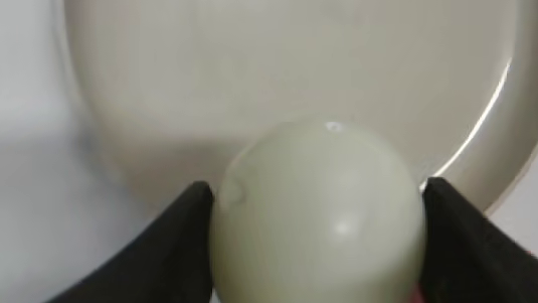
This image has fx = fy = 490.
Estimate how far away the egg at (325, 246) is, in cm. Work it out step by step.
Physical size ≈ 4.5 cm
Edges: (210, 229), (422, 261)
Size in pixels = √((422 − 210)² + (261 − 229)²) = 214 px
Distance = focal length × physical size / size in pixels = 490 × 4.5 / 214 = 10.3 cm
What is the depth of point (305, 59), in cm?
20.4
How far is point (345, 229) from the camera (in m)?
0.096
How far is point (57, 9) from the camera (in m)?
0.170
